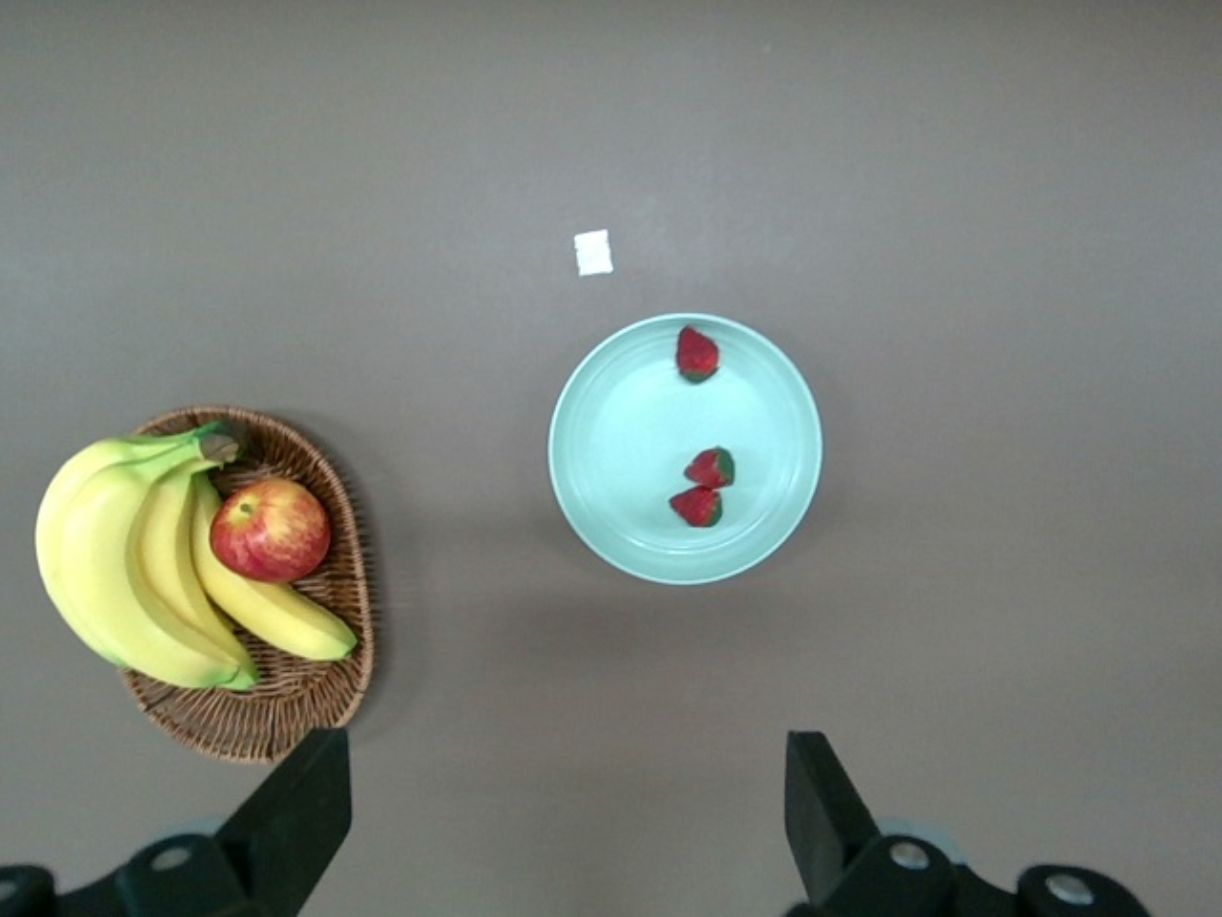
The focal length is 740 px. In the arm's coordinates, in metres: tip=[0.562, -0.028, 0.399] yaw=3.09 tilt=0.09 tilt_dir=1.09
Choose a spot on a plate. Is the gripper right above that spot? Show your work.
Plate: at (631, 442)
Spot straight below the gripper: (623, 459)
Error right in the image ≈ 0.006 m
Error up in the image ≈ 0.012 m
Image right, in the arm's axes = (cos(yaw), sin(yaw)) = (cos(3.09), sin(3.09)) = (-0.999, 0.052)
Image up, in the arm's axes = (-sin(yaw), cos(yaw)) = (-0.052, -0.999)
Move = error right × image right + error up × image up = 0.006 × (-0.999, 0.052) + 0.012 × (-0.052, -0.999) = (-0.007, -0.012) m
New position = tip + move = (0.562, -0.028) + (-0.007, -0.012) = (0.555, -0.040) m
Length of the move = √((-0.007)² + (-0.012)²) = 0.014 m
Lined up (within 0.02 m)? 0.014 < 0.02, so yes
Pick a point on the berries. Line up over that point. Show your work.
Berries: at (695, 350)
Spot straight below the gripper: (623, 459)
Error right in the image ≈ 0.054 m
Error up in the image ≈ 0.080 m
Image right, in the arm's axes = (cos(yaw), sin(yaw)) = (cos(3.09), sin(3.09)) = (-0.999, 0.052)
Image up, in the arm's axes = (-sin(yaw), cos(yaw)) = (-0.052, -0.999)
Move = error right × image right + error up × image up = 0.054 × (-0.999, 0.052) + 0.080 × (-0.052, -0.999) = (-0.058, -0.077) m
New position = tip + move = (0.562, -0.028) + (-0.058, -0.077) = (0.504, -0.105) m
Length of the move = √((-0.058)² + (-0.077)²) = 0.096 m
Lined up already (within 0.02 m)? 0.096 ≥ 0.02, so no
